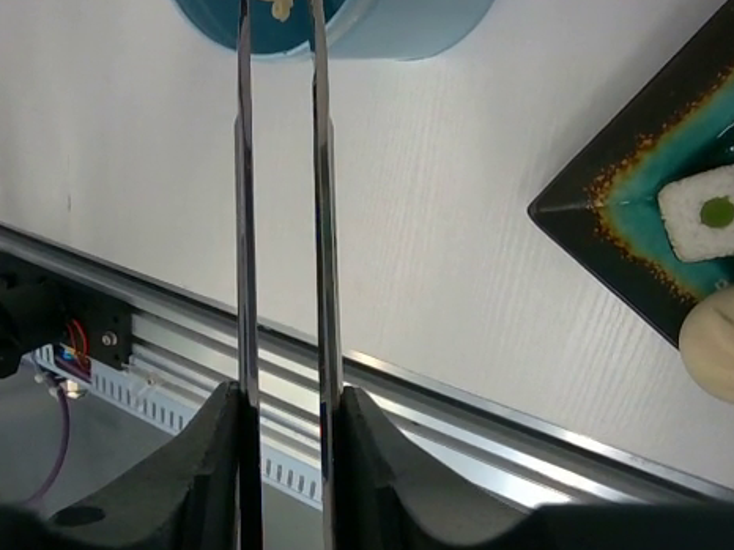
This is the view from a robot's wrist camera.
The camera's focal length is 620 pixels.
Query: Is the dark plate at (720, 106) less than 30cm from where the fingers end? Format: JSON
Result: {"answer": true}
